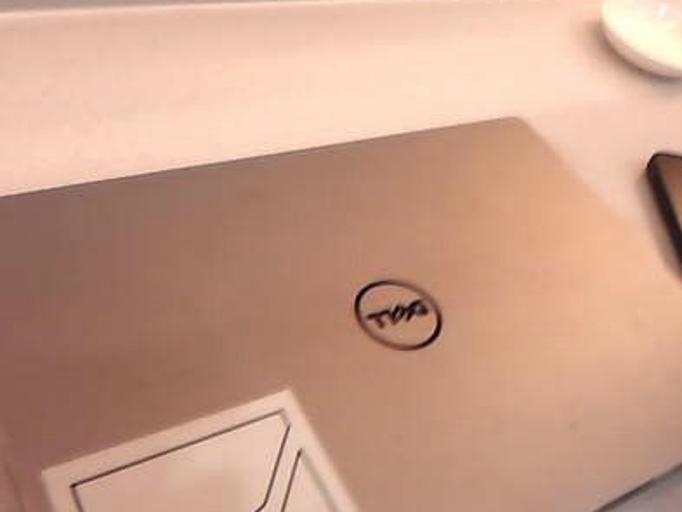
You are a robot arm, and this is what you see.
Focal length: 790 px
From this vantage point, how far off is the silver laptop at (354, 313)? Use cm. Somewhere near 34.1cm.
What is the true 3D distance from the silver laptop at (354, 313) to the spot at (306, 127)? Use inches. 6.1in or so.
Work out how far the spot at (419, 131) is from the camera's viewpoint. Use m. That's 0.483m.
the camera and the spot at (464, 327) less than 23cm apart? nope
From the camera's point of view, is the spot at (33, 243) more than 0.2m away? yep
